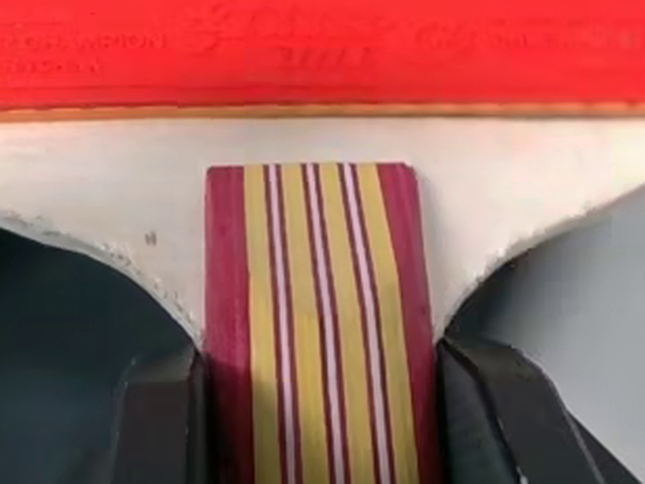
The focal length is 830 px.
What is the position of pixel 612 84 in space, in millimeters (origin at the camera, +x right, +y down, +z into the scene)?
(38, -21, 114)

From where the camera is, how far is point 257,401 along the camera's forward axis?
0.081 meters

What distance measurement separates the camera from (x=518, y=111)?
10.9 cm

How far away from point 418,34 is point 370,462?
58 millimetres

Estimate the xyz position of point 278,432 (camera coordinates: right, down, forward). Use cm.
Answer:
(-0.4, 1.9, 7.9)

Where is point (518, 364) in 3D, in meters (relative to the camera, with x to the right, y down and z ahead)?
(0.019, 0.012, 0.082)

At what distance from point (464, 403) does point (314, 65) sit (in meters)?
0.050

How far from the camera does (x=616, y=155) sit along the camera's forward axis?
4.32 inches

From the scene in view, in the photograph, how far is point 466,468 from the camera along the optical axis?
3.01 inches

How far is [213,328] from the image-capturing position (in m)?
0.086

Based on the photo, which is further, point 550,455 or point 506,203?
point 506,203

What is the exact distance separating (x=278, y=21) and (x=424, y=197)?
0.100 ft

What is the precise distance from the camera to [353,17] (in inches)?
4.35

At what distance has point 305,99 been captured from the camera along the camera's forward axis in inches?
4.16

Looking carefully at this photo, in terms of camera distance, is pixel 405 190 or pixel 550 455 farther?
pixel 405 190

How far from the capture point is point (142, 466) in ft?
0.213

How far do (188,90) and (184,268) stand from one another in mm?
25

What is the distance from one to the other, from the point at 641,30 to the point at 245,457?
0.081 meters

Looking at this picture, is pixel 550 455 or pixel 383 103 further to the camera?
pixel 383 103

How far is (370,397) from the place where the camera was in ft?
0.270
